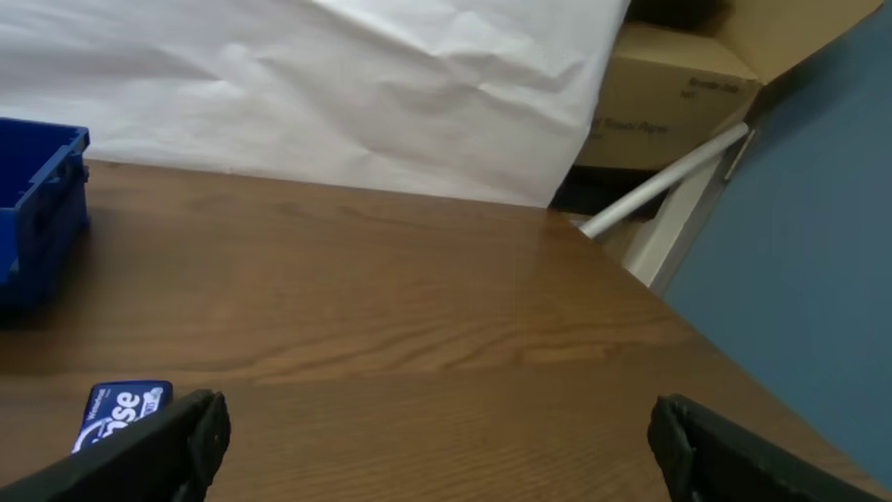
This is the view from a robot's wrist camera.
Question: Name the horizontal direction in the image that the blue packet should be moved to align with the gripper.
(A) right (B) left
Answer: (A) right

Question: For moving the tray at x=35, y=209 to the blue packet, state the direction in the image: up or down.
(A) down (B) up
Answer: (A) down

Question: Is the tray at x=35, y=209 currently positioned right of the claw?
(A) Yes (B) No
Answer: (B) No

